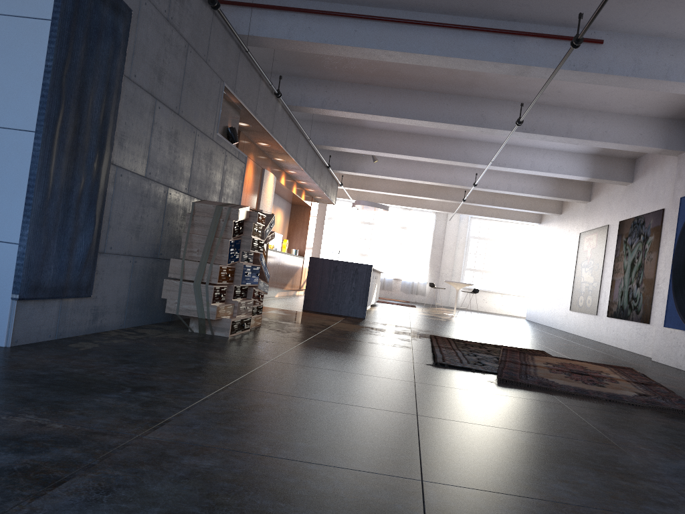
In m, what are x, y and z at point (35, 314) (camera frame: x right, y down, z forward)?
(-2.18, 0.29, 3.89)

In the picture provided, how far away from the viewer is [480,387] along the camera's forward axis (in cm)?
458

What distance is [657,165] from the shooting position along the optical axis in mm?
11324

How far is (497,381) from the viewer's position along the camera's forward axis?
5056 mm

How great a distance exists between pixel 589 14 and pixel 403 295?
59.2 ft

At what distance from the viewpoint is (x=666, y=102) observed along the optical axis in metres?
8.99

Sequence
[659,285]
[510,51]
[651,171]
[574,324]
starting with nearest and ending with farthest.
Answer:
1. [510,51]
2. [659,285]
3. [651,171]
4. [574,324]

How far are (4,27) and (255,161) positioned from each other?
658 centimetres

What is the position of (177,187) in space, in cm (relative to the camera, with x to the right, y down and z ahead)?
(-189, -82, 590)

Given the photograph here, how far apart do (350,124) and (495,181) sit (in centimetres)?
475

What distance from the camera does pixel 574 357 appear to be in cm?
848

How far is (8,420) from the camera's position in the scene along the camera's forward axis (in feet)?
7.41

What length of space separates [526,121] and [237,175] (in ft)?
16.3

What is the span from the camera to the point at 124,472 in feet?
6.23

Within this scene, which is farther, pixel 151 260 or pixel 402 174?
pixel 402 174

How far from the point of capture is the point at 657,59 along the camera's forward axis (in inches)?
272

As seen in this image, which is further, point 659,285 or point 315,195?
point 315,195

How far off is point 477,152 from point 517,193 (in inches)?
133

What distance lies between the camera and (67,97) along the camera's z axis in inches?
152

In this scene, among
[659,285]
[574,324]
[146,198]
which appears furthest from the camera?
[574,324]

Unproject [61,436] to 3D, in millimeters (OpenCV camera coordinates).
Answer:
(-1116, 607, 2158)

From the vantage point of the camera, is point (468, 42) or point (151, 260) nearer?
point (151, 260)

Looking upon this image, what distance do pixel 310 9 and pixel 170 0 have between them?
240 centimetres
